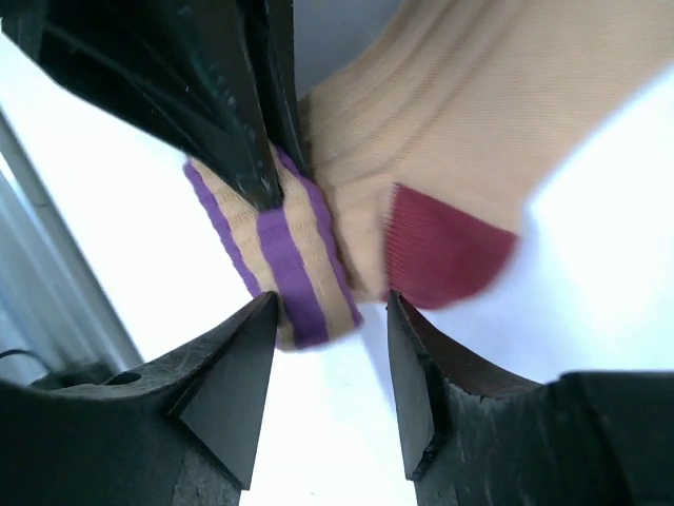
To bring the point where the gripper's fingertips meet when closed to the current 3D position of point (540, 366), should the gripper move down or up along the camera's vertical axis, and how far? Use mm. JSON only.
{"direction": "down", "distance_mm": 30}

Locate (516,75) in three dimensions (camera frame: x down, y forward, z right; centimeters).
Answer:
(-5.9, 13.8, 5.7)

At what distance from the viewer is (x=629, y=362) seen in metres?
0.162

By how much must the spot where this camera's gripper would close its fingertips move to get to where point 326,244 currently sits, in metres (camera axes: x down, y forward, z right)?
(-0.021, 0.004, -0.002)

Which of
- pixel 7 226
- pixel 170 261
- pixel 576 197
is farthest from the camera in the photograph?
pixel 7 226

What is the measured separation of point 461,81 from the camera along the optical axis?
0.464 ft

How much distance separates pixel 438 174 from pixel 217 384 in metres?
0.103

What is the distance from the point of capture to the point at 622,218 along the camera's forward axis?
14.5cm

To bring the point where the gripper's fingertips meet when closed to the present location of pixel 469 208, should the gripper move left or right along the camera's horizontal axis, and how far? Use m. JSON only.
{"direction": "right", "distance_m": 0.050}

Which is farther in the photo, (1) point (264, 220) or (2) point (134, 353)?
(2) point (134, 353)

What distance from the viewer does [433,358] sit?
8.7cm

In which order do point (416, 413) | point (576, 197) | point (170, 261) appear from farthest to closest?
point (170, 261)
point (576, 197)
point (416, 413)

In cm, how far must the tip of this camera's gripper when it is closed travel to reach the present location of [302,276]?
1.4

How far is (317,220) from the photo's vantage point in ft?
0.495

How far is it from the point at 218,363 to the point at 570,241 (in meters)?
0.131

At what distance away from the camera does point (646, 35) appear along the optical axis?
0.126 meters

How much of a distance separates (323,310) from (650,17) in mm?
138

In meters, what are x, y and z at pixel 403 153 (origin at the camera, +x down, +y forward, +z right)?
(-0.035, 0.148, 0.021)

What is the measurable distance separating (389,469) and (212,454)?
16.4cm

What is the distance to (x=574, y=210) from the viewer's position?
14.9 centimetres

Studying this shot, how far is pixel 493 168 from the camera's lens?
0.146 meters

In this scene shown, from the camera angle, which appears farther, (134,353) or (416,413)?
(134,353)

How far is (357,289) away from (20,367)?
0.809ft

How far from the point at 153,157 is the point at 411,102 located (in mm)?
121

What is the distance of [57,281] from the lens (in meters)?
0.236

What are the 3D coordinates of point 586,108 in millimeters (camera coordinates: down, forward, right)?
(-48, 136, 80)
